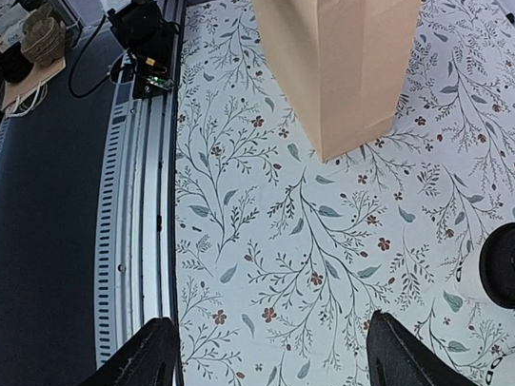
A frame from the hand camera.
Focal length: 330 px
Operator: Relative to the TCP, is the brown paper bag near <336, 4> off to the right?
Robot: Yes.
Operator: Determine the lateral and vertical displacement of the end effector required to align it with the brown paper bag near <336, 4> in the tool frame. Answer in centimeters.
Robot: 5.7 centimeters right, then 10.7 centimeters up.
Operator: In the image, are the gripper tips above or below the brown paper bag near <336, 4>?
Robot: Below.
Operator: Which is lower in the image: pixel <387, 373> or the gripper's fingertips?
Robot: Pixel <387, 373>.
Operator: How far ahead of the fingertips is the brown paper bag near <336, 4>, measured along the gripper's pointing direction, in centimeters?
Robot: 20.3 centimeters.
